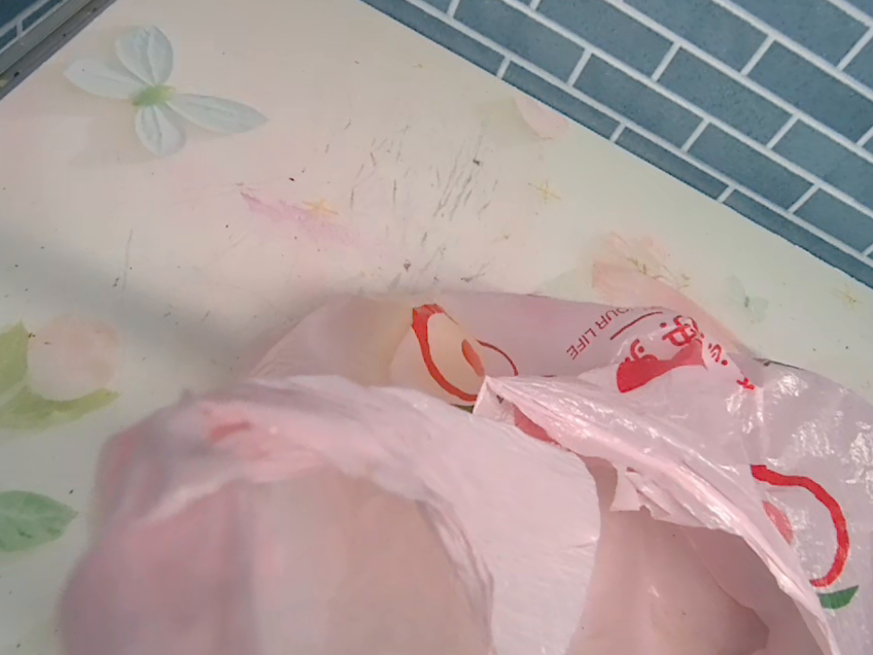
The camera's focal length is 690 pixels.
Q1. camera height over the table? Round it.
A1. approx. 32 centimeters

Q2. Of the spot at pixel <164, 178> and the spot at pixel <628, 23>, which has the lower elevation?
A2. the spot at pixel <164, 178>

